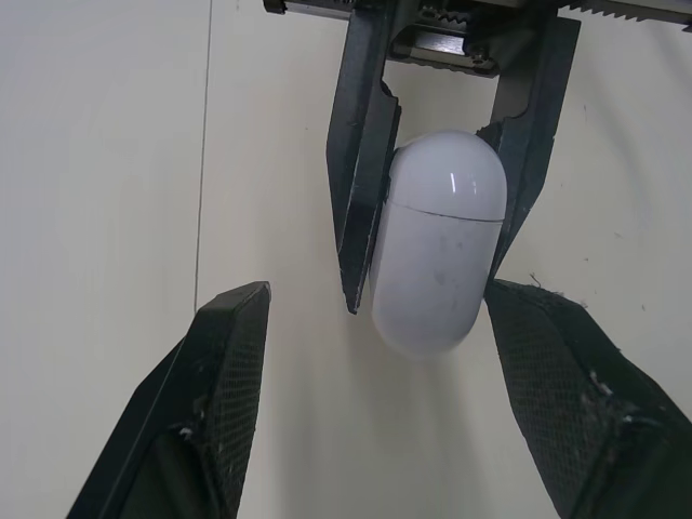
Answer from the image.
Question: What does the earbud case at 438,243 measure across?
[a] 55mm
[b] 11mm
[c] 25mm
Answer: c

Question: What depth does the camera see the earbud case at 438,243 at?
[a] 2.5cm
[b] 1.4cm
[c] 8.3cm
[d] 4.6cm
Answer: c

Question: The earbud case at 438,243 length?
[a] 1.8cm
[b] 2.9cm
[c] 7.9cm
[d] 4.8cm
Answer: d

